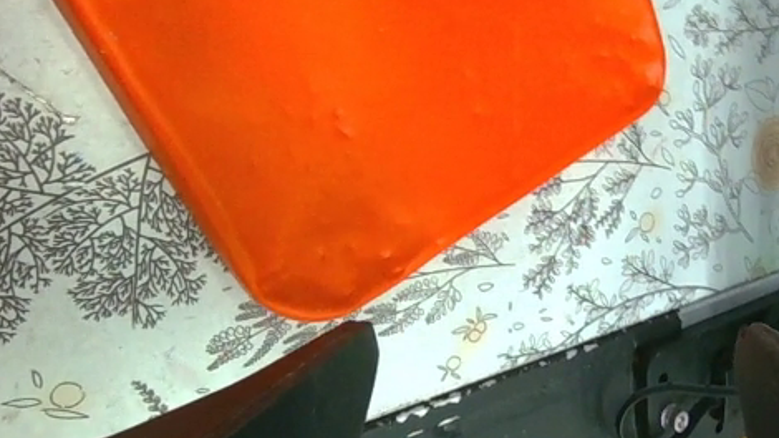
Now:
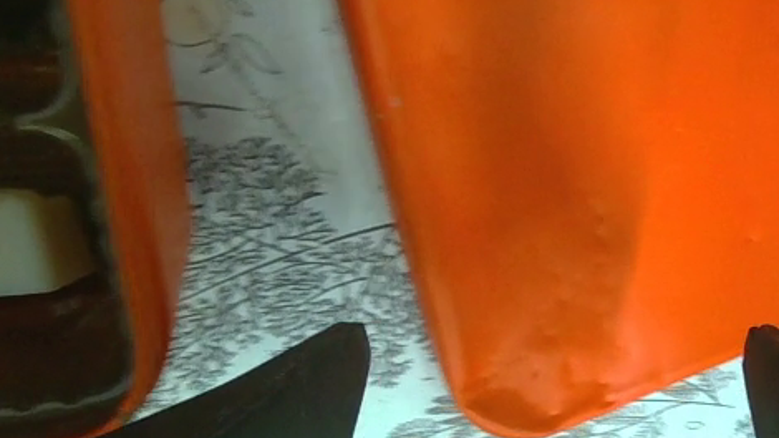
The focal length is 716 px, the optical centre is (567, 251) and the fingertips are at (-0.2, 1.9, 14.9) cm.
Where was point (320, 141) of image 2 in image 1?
[55, 90]
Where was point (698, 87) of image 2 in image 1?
out of view
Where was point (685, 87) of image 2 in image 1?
out of view
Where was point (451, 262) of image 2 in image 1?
[213, 176]
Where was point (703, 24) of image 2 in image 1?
out of view
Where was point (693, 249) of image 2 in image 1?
[428, 128]
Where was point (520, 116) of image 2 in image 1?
[234, 36]
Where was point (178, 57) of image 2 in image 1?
out of view
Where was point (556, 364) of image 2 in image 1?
[337, 247]
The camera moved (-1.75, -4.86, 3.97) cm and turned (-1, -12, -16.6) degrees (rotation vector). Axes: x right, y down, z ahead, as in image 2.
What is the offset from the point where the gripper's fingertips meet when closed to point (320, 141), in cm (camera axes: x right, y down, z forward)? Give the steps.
Match in image 1: (55, 90)
Lens distortion: small
With the camera's turn undone = (55, 90) rotated by (1, 12, 16.6) degrees = (310, -11)
Shift in y = -11 - 141 = -152 px
Pixels from centre = -11 - 251 = -262 px
Depth = (focal length * move down - pixels from centre * move ahead) / shift = (716 * (-4.86) - (-262) * 3.97) / (-152) = (-3479.76 - (-1040.14)) / (-152) = -2439.62 / (-152) = 16.1 cm
Right of the camera = (x - centre x) * depth / focal length = (320 - 567) * 16.1 / 716 = -5.6 cm
Down from the camera = (y - centre y) * depth / focal length = (141 - 251) * 16.1 / 716 = -2.5 cm
Offset = (right, down, depth) - fingertips = (-5.6, -2.5, 16.1) - (-0.2, 1.9, 14.9) = (-5.4, -4.4, 1.2) cm
If I closed now, would that point be between the fingertips? no
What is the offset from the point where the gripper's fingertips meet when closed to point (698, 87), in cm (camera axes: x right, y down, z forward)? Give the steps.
Match in image 1: out of view, so can't triangulate
Depth: about 18.1 cm
Right of the camera = (x - centre x) * depth / focal length = (698 - 567) * 18.1 / 716 = 3.3 cm
Down from the camera = (y - centre y) * depth / focal length = (87 - 251) * 18.1 / 716 = -4.1 cm
Offset = (right, down, depth) - fingertips = (3.3, -4.1, 18.1) - (-0.2, 1.9, 14.9) = (3.5, -6.0, 3.2) cm
If I closed now, would that point be between the fingertips? no
